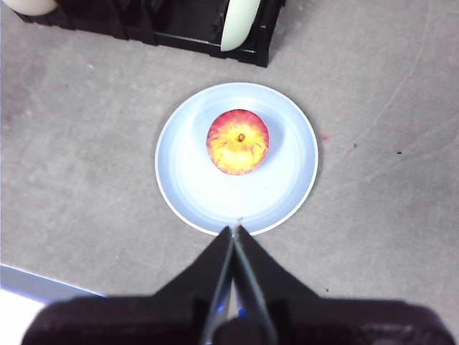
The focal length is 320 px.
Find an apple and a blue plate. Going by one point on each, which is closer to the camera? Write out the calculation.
Apple: at (238, 136), depth ≈ 35.5 cm
Blue plate: at (209, 199), depth ≈ 40.6 cm
Comparison: 35.5 < 40.6
Closer: apple
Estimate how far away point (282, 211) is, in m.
0.391
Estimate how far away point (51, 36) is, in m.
0.502
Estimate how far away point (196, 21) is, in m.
0.480
